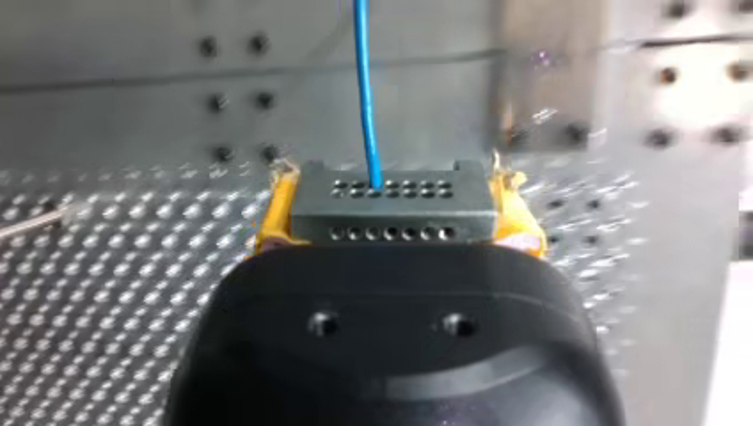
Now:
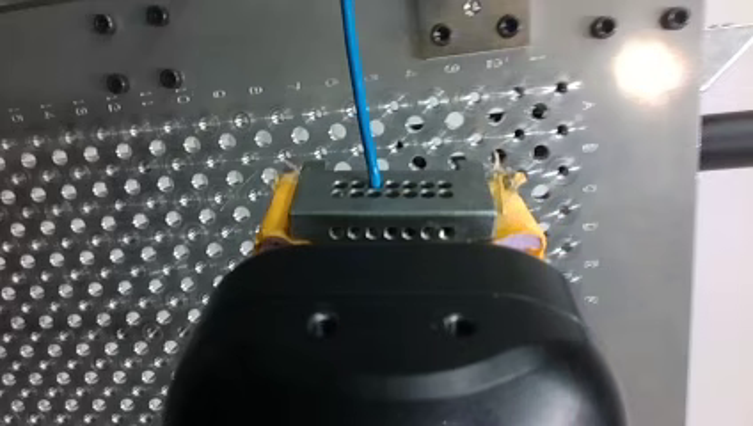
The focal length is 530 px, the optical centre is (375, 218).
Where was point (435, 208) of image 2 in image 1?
moved
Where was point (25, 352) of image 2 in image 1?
[119, 372]
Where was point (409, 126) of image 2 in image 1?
hidden
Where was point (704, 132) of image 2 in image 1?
[743, 227]
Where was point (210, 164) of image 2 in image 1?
hidden
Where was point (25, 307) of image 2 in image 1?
[123, 335]
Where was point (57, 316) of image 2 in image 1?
[150, 344]
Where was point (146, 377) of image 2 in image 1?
hidden
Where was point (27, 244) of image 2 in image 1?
[130, 281]
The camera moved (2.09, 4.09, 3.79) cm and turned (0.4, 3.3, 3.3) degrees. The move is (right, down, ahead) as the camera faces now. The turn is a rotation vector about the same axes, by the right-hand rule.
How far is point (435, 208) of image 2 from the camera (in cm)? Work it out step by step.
Same point in image 1: it moved, so can't triangulate
Estimated depth ≈ 11.0 cm
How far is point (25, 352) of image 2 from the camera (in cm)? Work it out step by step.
Same point in image 1: (119, 372)
Lens distortion: small
With the camera's turn undone = (119, 372) rotated by (-0.4, -3.3, -3.3) degrees = (89, 397)
Shift in x = 89 - 25 = 64 px
Pixels from centre = 89 - 375 = -286 px
Depth = (focal length × move right - pixels from centre × move ahead) / shift = (530 × 2.09 - (-286) × 3.79) / 64 = (1107.7 - (-1083.94)) / 64 = 2191.64 / 64 = 34.2 cm
